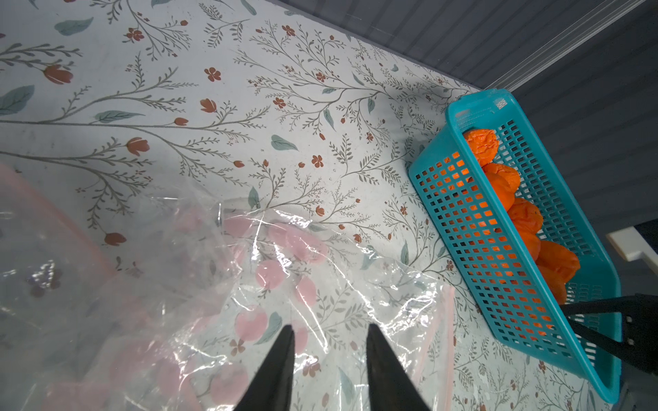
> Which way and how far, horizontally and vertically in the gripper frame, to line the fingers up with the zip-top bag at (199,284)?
Left: 0.104 m / down: 0.049 m
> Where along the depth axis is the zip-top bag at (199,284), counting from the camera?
0.185 m
